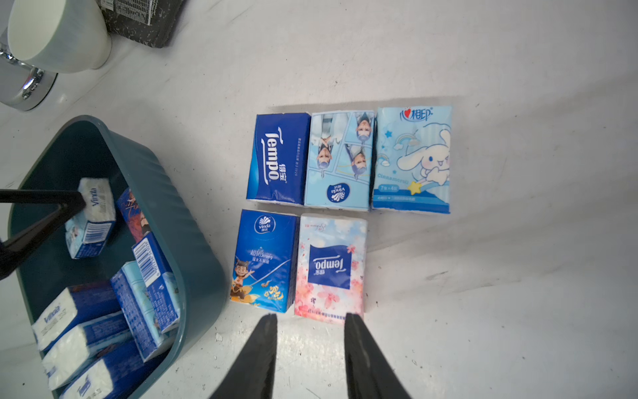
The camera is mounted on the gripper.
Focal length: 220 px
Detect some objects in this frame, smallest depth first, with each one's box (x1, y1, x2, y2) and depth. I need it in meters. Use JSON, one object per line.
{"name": "blue tissue pack", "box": [372, 106, 452, 214], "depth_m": 0.157}
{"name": "blue tissue pack", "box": [60, 341, 163, 399], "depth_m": 0.163}
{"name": "pink floral tissue pack", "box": [295, 214, 367, 324], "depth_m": 0.171}
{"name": "blue tissue pack", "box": [42, 311, 132, 390], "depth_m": 0.171}
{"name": "blue tissue pack", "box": [304, 111, 375, 211], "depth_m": 0.174}
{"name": "blue tissue pack", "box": [32, 281, 120, 351], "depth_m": 0.179}
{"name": "blue tissue pack", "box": [133, 232, 180, 333], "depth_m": 0.180}
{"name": "blue tissue pack", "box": [230, 209, 299, 313], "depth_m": 0.184}
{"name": "blue tissue pack", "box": [246, 113, 310, 205], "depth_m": 0.188}
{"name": "blue tissue pack", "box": [111, 262, 176, 361], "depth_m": 0.190}
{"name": "blue tissue pack", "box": [117, 188, 151, 243], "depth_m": 0.229}
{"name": "dark teal plastic bin", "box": [9, 115, 228, 399], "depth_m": 0.244}

